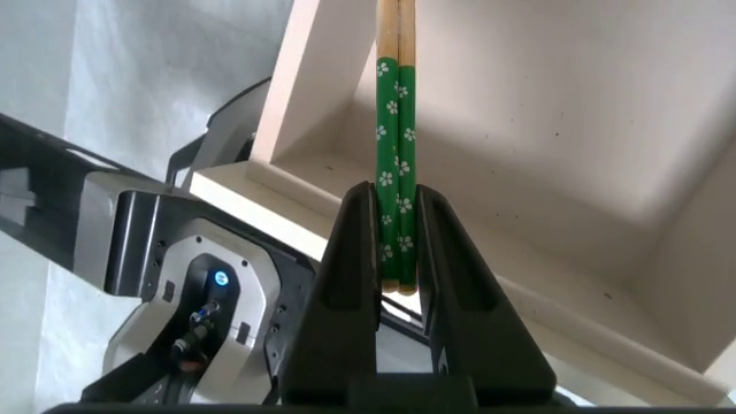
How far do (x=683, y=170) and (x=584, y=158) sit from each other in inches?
3.10

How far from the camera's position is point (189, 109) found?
2.975ft

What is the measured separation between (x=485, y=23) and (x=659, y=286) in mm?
270

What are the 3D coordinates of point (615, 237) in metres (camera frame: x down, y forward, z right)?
(0.031, 0.350, 0.235)

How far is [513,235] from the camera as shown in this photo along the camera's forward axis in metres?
0.374

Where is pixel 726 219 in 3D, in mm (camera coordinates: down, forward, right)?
(11, 270, 262)

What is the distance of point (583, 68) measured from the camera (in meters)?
0.329

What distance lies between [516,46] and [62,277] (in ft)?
4.887

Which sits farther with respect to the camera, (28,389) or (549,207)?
(28,389)

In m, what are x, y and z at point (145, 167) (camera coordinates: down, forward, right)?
(-0.101, 1.016, -0.598)

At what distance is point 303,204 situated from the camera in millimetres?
271

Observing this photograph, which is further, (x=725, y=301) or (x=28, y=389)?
(x=28, y=389)

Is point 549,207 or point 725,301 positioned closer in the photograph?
point 725,301

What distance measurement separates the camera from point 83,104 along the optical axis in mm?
1025

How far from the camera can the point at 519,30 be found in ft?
1.104

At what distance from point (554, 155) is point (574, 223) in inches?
2.71

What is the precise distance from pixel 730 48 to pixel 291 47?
0.340 meters

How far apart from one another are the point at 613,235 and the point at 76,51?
4.074ft

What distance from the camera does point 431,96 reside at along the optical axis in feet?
1.233

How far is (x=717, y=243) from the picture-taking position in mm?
267

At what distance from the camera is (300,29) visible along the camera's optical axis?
0.249 metres

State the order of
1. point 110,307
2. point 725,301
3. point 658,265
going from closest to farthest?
point 725,301
point 658,265
point 110,307

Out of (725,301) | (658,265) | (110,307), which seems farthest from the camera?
(110,307)
